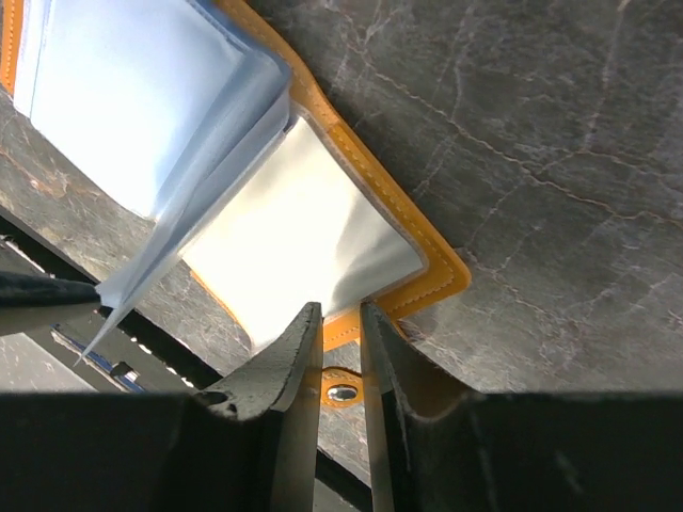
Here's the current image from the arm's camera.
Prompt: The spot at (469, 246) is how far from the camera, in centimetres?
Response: The depth is 13.0cm.

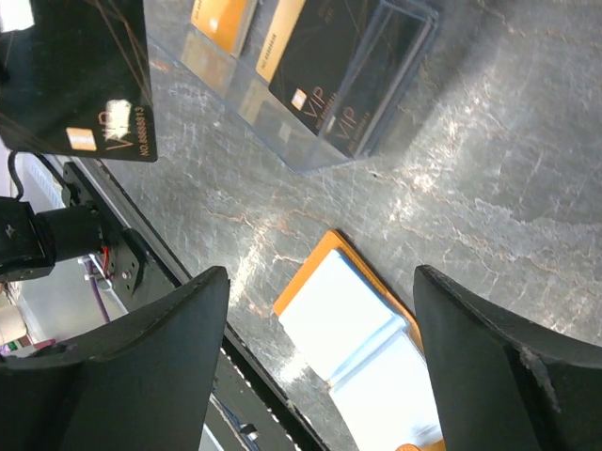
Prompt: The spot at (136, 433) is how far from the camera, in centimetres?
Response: The depth is 7.8cm.

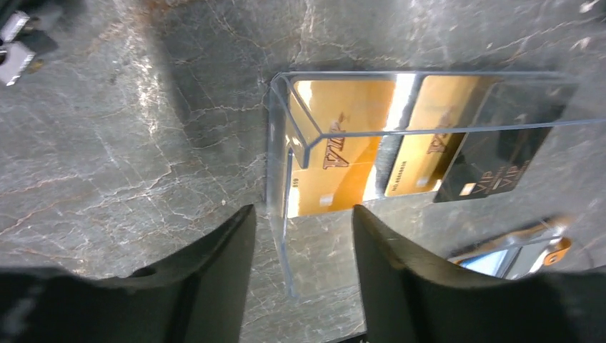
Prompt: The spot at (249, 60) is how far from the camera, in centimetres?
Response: The depth is 13.9cm.

